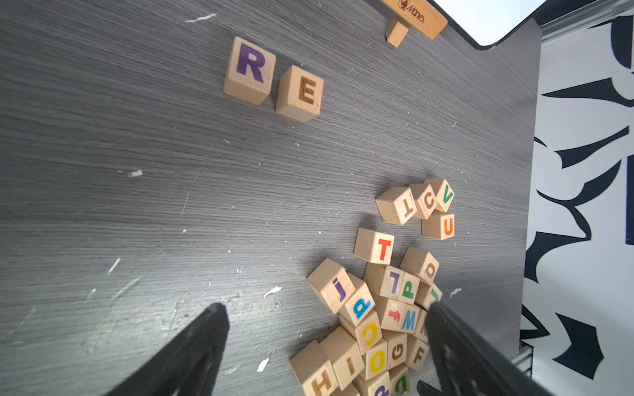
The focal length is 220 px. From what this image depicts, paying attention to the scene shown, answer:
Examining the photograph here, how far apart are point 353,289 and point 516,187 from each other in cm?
48.7

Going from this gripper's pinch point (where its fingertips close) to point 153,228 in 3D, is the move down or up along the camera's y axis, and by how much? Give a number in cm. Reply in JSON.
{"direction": "up", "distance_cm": 2.6}

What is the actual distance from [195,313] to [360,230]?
0.539 ft

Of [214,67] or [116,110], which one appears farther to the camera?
[214,67]

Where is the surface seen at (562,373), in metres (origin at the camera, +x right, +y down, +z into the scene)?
(0.550, 0.389, 0.505)

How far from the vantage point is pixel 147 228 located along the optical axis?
0.502 ft

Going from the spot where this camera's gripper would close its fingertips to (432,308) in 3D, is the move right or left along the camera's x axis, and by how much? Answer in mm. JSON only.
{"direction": "right", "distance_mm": 46}

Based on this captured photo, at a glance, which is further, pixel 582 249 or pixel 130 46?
pixel 582 249

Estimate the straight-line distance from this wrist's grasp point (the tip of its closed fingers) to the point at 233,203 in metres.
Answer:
0.120

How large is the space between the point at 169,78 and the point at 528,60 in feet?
2.334

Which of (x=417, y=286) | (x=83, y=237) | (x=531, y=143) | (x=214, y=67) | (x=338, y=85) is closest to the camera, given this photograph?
(x=83, y=237)

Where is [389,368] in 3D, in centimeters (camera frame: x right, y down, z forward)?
(7.3, 17.7, 23.7)

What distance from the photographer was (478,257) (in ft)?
1.290

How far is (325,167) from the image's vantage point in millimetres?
226

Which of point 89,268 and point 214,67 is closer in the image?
point 89,268

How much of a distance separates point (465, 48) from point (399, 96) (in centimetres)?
18.8

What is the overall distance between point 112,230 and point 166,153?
0.187 ft

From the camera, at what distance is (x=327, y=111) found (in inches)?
8.88

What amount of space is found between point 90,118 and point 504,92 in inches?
23.95

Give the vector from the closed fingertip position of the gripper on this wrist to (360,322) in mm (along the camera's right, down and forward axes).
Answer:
(38, 69, 121)

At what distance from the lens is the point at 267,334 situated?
19.8cm

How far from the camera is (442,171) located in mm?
331

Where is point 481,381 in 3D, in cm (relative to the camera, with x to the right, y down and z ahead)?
(4.7, 5.2, 6.4)

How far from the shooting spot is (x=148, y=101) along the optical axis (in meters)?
0.152

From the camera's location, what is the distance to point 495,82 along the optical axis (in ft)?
1.376

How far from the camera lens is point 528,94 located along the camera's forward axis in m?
0.511

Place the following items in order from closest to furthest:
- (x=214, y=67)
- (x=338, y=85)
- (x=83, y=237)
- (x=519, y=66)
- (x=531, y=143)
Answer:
(x=83, y=237), (x=214, y=67), (x=338, y=85), (x=519, y=66), (x=531, y=143)
